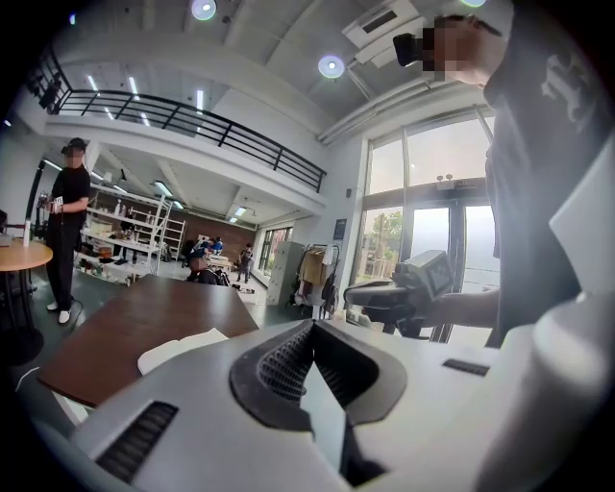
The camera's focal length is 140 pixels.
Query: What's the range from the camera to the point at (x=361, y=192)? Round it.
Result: about 3.0 m
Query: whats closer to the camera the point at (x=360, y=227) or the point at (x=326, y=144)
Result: the point at (x=360, y=227)
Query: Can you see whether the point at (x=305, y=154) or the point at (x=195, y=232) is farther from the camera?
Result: the point at (x=195, y=232)
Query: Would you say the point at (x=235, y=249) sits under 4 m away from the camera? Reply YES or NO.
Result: NO
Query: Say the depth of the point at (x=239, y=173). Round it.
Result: about 2.5 m
